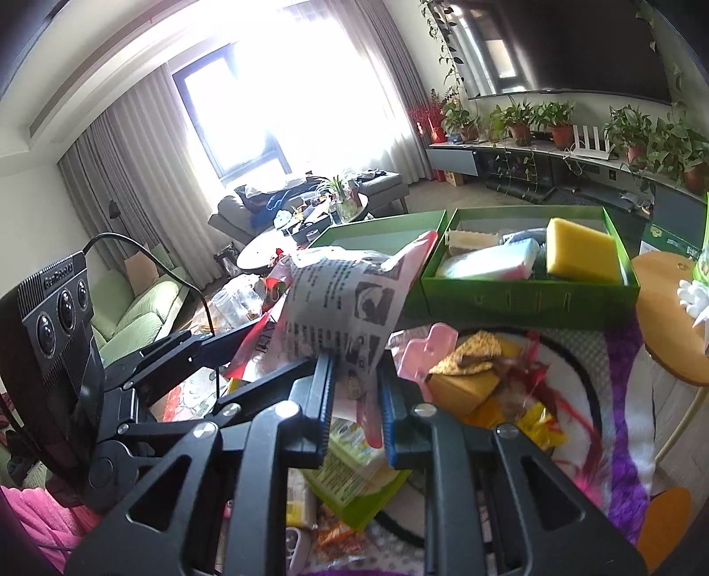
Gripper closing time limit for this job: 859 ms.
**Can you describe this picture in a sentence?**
A black gripper holds a white and red plastic packet above a cluttered table in a bright living room, with an open green box, potted plants and a large wall-mounted screen beyond.

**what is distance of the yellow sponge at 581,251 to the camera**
approx. 21.6 centimeters

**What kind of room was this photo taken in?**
It was taken in a living room.

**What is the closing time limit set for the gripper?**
859 ms

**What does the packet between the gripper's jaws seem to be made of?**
Thin, flexible plastic

